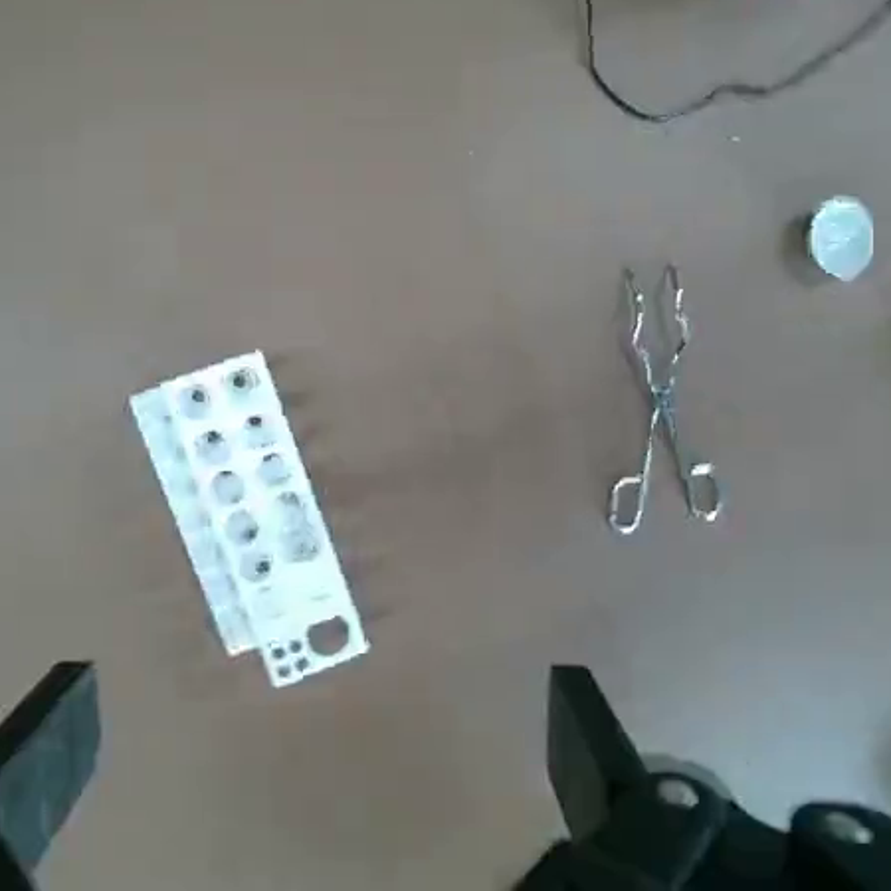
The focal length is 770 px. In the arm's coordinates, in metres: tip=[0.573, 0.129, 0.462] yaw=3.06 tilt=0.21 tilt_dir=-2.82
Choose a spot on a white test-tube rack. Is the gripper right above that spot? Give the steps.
White test-tube rack: pixel (248, 531)
Where the gripper would land: (260, 477)
Error right in the image ≈ -0.008 m
Error up in the image ≈ -0.035 m
Image right, in the arm's axes = (cos(yaw), sin(yaw)) = (cos(3.06), sin(3.06)) = (-0.997, 0.082)
Image up, in the arm's axes = (-sin(yaw), cos(yaw)) = (-0.082, -0.997)
Move = error right × image right + error up × image up = -0.008 × (-0.997, 0.082) + (-0.035) × (-0.082, -0.997) = (0.011, 0.034) m
New position = tip + move = (0.573, 0.129) + (0.011, 0.034) = (0.584, 0.163) m
Length of the move = √(0.011² + 0.034²) = 0.036 m
Lined up (within 0.02 m)? 0.036 ≥ 0.02, so no
